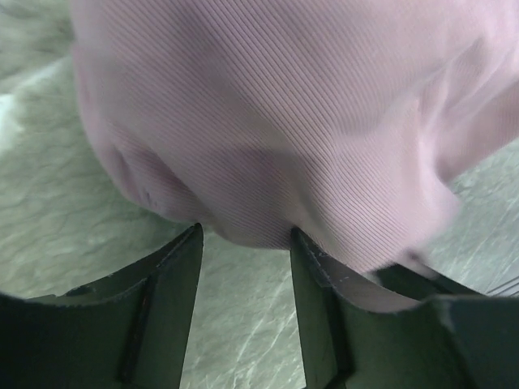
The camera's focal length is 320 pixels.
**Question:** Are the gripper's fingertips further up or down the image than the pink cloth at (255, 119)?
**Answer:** Down.

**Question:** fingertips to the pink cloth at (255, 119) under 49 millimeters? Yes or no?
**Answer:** No.

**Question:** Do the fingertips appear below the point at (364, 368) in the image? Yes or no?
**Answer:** No.

